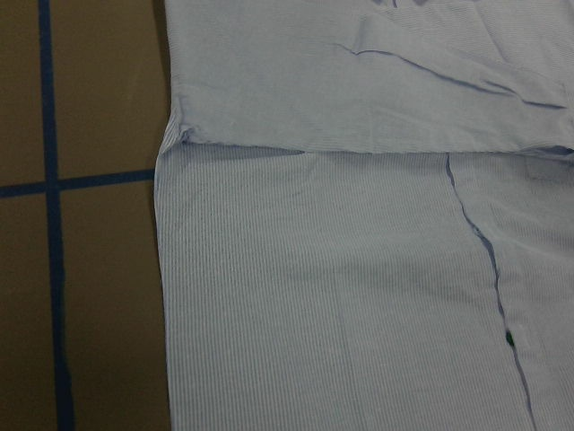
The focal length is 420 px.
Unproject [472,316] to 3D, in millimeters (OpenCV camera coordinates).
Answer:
(147, 79, 333)

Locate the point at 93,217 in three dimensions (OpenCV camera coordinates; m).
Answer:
(-0.146, 0.000, 0.314)

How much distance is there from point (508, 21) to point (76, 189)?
0.51m

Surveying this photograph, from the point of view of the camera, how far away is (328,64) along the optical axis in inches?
16.43

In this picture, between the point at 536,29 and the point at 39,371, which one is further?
the point at 536,29

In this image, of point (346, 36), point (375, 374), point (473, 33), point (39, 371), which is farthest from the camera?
point (473, 33)

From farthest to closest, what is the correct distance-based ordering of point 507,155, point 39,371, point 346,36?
1. point 346,36
2. point 507,155
3. point 39,371

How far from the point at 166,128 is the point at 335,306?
7.86 inches

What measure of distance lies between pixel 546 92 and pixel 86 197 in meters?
0.47

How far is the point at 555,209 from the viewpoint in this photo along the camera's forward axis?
1.285 feet

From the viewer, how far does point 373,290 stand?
0.32 meters

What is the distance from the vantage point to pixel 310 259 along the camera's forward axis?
0.33 metres

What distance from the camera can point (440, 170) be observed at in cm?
38.3

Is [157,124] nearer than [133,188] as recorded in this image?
No

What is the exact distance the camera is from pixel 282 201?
1.134 ft

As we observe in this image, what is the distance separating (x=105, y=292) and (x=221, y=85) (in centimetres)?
20.6

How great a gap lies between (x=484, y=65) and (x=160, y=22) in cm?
34.2

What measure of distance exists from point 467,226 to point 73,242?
1.048 ft

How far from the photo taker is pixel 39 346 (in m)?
0.27

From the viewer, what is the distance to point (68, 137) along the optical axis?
0.34 metres

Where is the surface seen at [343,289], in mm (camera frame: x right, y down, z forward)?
(43, 55, 321)

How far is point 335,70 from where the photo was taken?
0.42m

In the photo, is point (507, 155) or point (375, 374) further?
point (507, 155)
